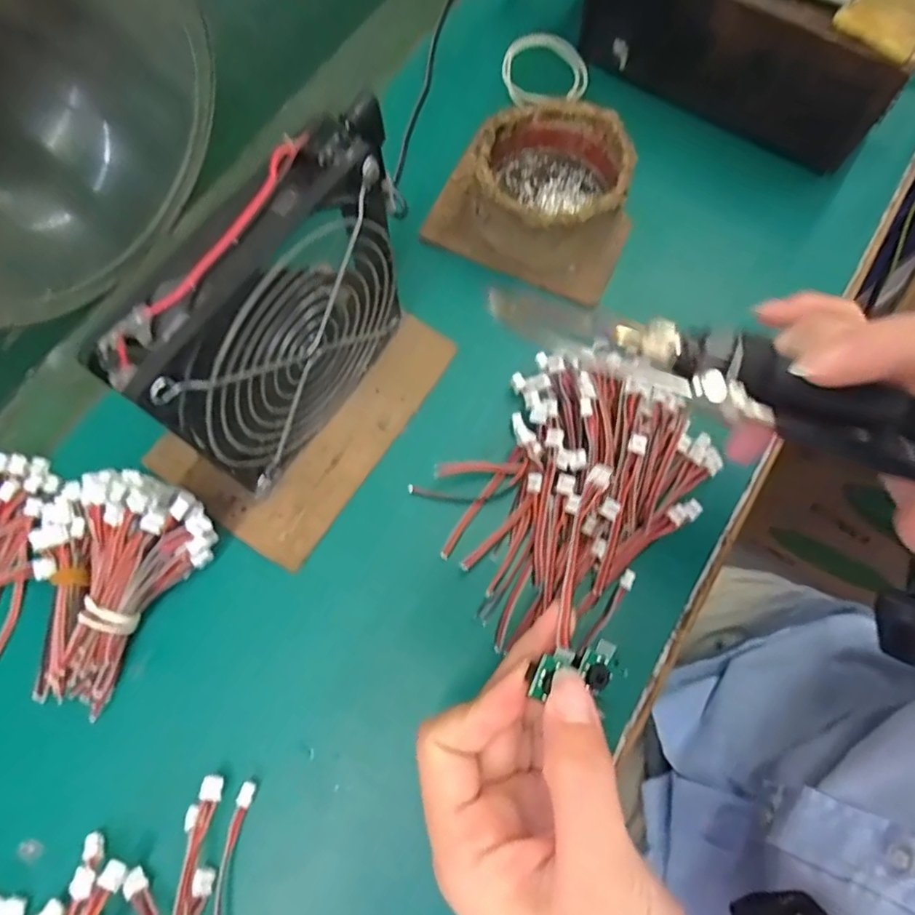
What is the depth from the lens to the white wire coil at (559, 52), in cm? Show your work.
Edge pixels: (500, 70), (588, 71)
Physical size across the view ~ 5.6 cm
Size in pixels = sqrt((588 - 500)**2 + (71 - 70)**2) = 88 px
Focal length ~ 580 px
Distance from the camera = focal length * physical size / size in pixels = 580 * 5.6 / 88 = 36.9 cm
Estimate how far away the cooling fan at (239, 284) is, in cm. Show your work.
Edge pixels: (377, 100), (114, 389)
Physical size across the view ~ 16.3 cm
Size in pixels = sqrt((377 - 114)**2 + (389 - 100)**2) = 391 px
Distance from the camera = focal length * physical size / size in pixels = 580 * 16.3 / 391 = 24.2 cm
